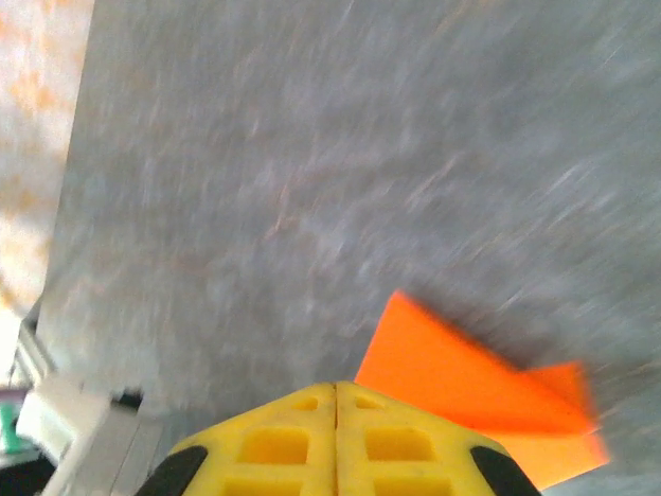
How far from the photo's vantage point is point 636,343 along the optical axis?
121mm

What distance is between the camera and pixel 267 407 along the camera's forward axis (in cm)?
7.8

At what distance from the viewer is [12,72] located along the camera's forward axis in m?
0.54

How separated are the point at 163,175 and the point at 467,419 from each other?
30.0 cm

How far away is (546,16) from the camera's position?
0.481 feet

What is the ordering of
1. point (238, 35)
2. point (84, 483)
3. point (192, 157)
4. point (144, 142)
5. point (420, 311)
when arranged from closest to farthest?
point (84, 483) < point (420, 311) < point (238, 35) < point (192, 157) < point (144, 142)

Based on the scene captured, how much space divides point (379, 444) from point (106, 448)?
116 millimetres

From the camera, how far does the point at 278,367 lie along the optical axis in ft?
0.74

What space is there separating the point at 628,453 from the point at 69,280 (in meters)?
0.53

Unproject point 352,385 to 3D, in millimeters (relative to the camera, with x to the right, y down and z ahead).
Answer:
(5, 29, 87)

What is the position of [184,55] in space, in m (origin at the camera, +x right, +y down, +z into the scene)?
(-0.118, -0.156, 0.336)

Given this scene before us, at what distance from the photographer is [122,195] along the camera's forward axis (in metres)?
0.40

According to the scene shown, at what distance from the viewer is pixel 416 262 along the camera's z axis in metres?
0.17

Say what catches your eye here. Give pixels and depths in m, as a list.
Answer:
- paper (461, 377): 0.136 m

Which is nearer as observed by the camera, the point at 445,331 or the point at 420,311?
the point at 445,331

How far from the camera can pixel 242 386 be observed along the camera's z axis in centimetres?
24.6

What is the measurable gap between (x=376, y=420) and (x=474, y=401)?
0.07 meters

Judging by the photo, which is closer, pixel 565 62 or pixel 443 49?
pixel 565 62
